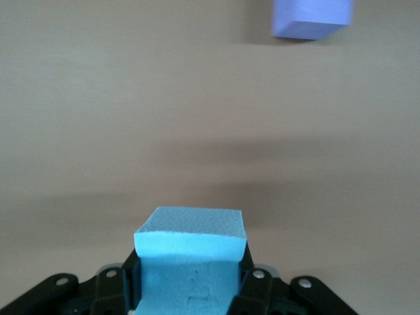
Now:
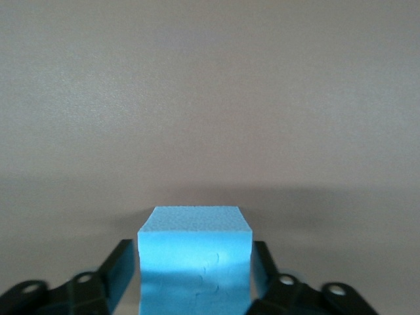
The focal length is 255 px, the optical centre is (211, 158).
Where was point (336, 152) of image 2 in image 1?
[365, 140]
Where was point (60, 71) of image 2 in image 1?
[220, 110]
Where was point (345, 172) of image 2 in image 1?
[369, 150]
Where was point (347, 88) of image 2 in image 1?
[372, 104]
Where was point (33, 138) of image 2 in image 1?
[208, 149]
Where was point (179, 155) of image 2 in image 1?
[285, 150]
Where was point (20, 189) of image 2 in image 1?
[202, 177]
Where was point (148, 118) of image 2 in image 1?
[269, 131]
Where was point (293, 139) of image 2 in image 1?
[343, 135]
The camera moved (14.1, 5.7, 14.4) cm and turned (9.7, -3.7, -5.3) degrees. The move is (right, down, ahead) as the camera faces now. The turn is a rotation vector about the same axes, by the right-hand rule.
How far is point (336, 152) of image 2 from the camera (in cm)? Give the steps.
Same point in image 1: (365, 140)
Lens distortion: small
Without the rotation = (365, 140) rotated by (-9.7, 3.7, 5.3) degrees = (389, 199)
Parallax in x = 389 - 336 = 53 px
Pixels from centre = 389 - 211 = 178 px
Depth = (focal length * move right - pixels from centre * move ahead) / parallax = (255 * 14.1 - 178 * 14.4) / 53 = (3595.5 - 2563.2) / 53 = 1032.3 / 53 = 19.5 cm
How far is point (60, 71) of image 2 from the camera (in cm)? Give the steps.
Same point in image 1: (220, 110)
Lens distortion: small
Without the rotation = (220, 110) rotated by (-9.7, 3.7, 5.3) degrees = (239, 155)
Parallax in x = 239 - 60 = 179 px
Pixels from centre = 239 - 211 = 28 px
Depth = (focal length * move right - pixels from centre * move ahead) / parallax = (255 * 14.1 - 28 * 14.4) / 179 = (3595.5 - 403.2) / 179 = 3192.3 / 179 = 17.8 cm
